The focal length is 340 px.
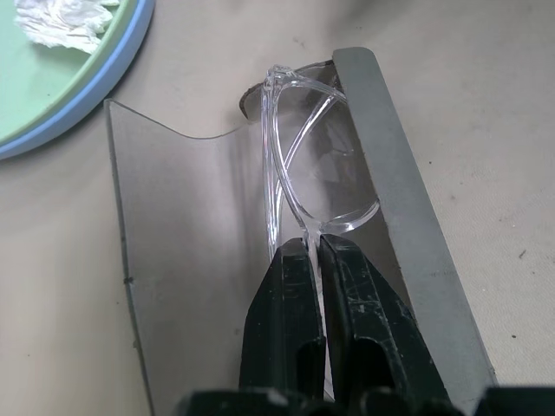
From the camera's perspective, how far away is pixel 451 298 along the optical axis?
97mm

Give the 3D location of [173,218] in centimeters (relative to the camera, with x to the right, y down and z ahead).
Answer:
(-4.1, 0.3, 13.3)

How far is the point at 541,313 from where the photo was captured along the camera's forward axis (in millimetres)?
127

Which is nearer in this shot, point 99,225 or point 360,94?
point 360,94

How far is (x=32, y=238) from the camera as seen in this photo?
0.18m

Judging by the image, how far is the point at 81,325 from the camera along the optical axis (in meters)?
0.16

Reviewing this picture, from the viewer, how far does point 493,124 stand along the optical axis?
143mm

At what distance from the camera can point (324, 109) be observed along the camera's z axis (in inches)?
5.31

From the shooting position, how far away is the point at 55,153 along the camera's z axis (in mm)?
186

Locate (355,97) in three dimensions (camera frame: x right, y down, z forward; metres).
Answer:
(0.028, -0.041, 0.124)

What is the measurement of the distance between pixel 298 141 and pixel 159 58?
10.1 centimetres

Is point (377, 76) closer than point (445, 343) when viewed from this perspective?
No

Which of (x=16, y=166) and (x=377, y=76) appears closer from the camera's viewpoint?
(x=377, y=76)

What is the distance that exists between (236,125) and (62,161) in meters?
0.10

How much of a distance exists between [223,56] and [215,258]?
0.11m

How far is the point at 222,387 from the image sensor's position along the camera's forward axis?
0.379 feet

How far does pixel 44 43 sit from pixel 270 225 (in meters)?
0.14

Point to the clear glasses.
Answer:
(299, 173)
